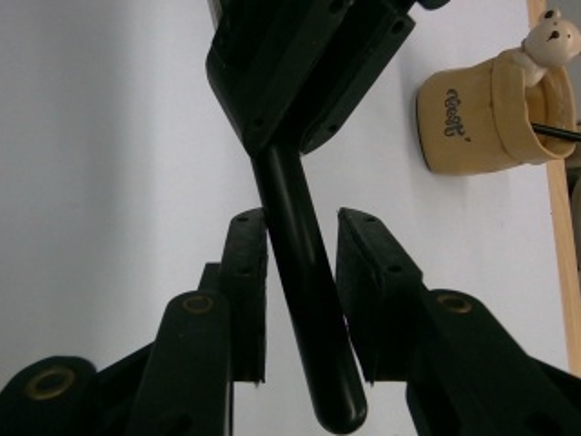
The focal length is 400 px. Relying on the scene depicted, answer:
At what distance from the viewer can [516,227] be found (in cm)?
36.8

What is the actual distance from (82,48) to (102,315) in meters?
0.121

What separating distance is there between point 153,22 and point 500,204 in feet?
1.029

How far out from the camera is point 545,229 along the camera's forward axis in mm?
397

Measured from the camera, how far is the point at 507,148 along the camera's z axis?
0.839 feet

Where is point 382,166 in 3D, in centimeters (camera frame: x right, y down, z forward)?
(6.3, -3.6, 27.7)

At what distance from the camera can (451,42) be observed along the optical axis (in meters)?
0.344

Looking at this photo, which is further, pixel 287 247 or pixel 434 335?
pixel 287 247

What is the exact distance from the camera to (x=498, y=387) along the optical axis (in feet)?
0.169

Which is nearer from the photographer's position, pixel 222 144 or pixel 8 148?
pixel 8 148

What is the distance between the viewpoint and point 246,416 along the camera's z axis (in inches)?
7.83

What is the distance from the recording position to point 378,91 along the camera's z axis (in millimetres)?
285

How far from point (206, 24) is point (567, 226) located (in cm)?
46.1

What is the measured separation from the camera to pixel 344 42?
0.258 feet

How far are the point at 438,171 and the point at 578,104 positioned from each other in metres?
1.284

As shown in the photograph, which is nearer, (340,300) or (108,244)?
(340,300)

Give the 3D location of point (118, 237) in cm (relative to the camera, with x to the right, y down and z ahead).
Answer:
(-7.8, 0.9, 17.5)

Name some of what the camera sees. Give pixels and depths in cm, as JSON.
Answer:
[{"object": "black pen", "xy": [298, 264], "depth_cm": 8.6}]
